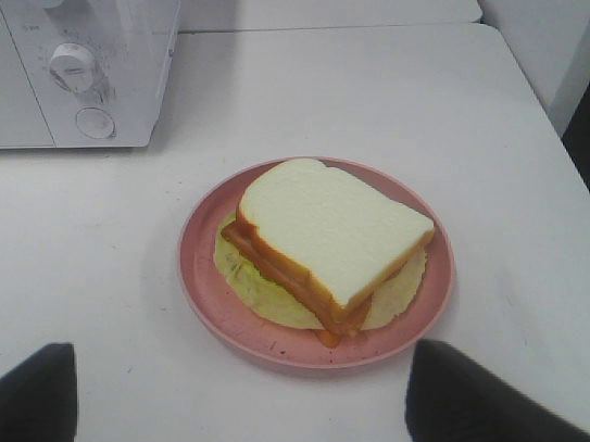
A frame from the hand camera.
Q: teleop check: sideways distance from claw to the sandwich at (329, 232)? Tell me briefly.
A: It comes to 71 mm to the right.
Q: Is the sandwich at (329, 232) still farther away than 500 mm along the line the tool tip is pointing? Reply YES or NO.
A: NO.
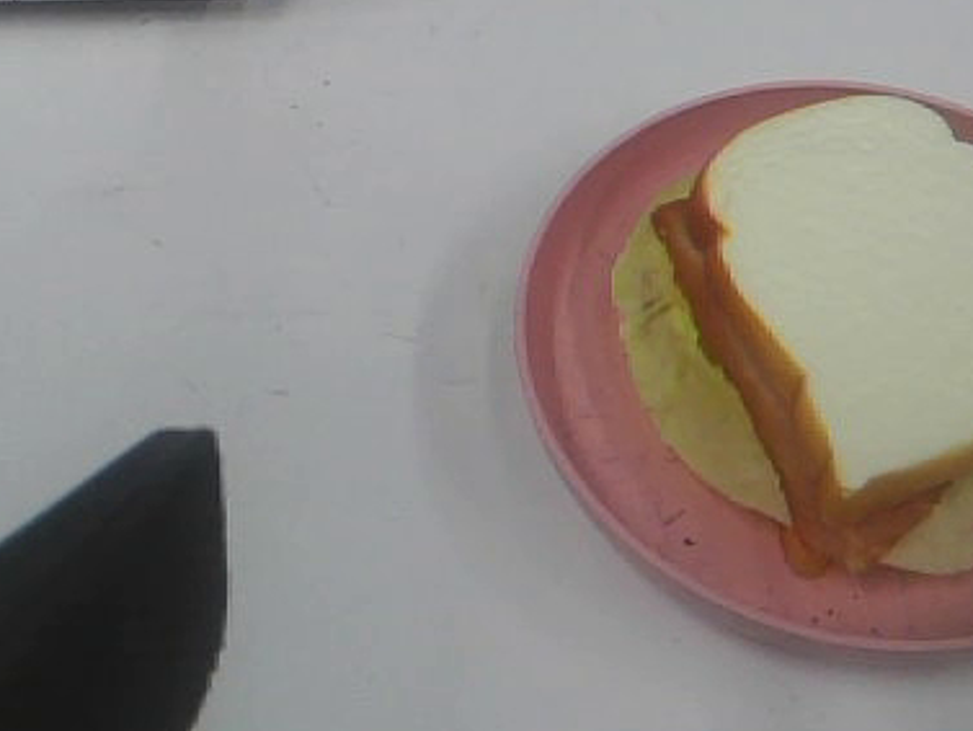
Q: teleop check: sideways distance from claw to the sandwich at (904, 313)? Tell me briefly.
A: It comes to 88 mm to the right.
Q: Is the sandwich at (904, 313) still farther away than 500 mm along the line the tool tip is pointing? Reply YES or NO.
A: NO.
